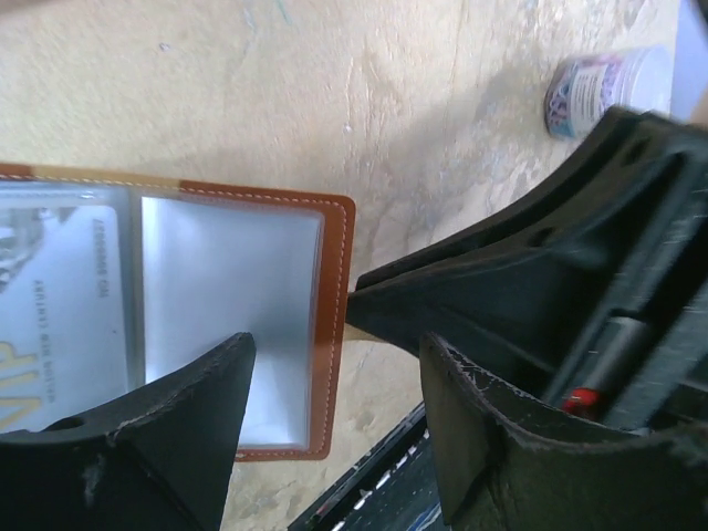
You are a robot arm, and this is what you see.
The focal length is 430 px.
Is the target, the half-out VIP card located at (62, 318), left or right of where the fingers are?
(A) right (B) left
B
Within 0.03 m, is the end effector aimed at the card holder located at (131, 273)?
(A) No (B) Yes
A
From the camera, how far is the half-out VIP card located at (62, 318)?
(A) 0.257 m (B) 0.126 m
B
